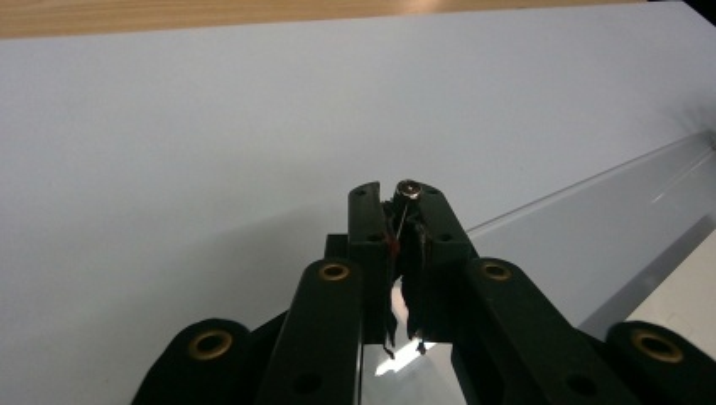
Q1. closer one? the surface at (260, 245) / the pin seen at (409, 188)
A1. pin seen at (409, 188)

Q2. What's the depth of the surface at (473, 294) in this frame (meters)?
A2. 0.068

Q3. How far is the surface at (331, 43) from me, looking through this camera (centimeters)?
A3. 20.8

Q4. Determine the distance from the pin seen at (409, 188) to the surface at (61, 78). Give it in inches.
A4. 6.0

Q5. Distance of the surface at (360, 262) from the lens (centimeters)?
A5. 8.1

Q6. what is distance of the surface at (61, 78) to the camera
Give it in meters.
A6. 0.149

